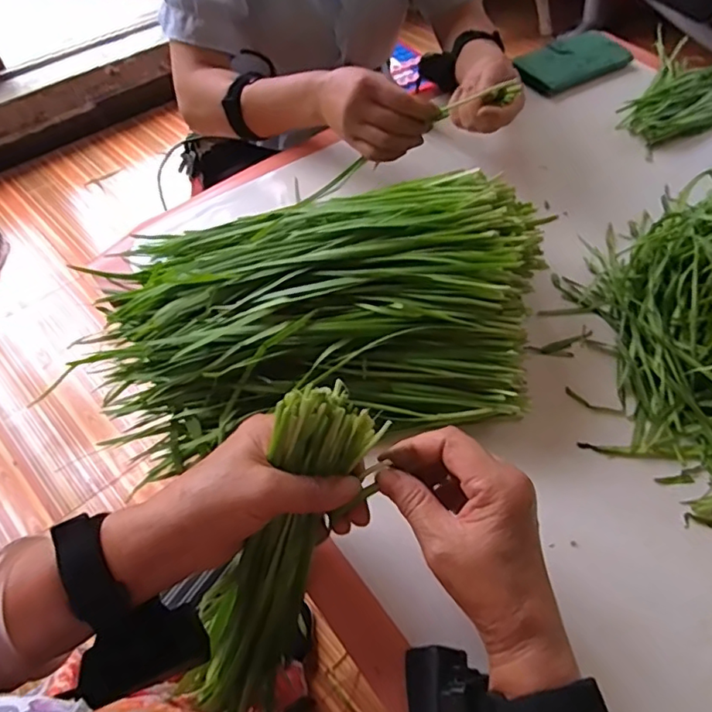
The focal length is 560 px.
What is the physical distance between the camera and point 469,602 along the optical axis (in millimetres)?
289

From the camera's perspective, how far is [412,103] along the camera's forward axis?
524mm

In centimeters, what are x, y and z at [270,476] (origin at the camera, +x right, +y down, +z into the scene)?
(-4.7, 6.6, 30.6)

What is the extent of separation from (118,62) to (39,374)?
1.157 meters

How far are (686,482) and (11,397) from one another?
1.400 m

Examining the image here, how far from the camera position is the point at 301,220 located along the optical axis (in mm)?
464

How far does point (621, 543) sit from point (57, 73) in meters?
2.131

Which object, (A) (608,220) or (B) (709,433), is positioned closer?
(B) (709,433)

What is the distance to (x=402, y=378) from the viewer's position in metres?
0.417

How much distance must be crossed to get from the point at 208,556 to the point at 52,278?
4.707 ft

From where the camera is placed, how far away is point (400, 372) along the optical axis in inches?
16.45

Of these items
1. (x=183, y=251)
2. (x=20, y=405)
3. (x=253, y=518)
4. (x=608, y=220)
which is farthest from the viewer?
(x=20, y=405)

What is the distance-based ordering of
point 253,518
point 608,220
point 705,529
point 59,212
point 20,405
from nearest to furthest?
1. point 253,518
2. point 705,529
3. point 608,220
4. point 20,405
5. point 59,212

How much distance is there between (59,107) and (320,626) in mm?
1775

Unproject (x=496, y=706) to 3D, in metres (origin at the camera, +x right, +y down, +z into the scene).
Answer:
(0.070, 0.176, 0.279)

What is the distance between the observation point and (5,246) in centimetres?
157.8

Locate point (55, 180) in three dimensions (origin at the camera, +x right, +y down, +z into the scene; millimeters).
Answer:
(-970, -566, 1797)

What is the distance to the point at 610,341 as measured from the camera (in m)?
0.483

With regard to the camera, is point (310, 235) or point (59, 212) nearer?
point (310, 235)

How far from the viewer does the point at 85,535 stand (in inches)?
11.77

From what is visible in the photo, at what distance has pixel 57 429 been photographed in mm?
1275

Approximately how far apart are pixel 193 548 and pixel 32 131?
6.409ft

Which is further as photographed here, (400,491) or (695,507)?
(695,507)
